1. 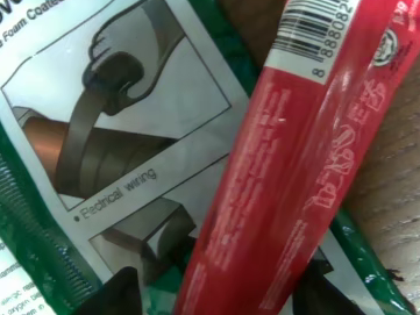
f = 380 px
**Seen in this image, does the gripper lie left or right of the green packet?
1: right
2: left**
1

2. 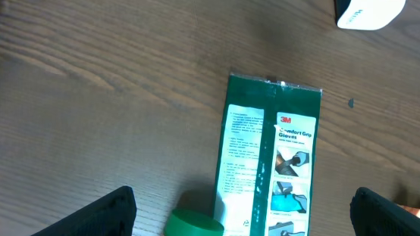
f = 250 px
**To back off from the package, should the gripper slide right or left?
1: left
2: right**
1

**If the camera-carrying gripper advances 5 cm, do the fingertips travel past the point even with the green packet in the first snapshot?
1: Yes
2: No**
1

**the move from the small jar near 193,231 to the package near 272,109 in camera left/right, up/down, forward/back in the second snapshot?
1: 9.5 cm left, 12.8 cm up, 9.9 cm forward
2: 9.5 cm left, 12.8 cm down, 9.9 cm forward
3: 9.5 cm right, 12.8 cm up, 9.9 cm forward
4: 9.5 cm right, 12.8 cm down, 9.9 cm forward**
3

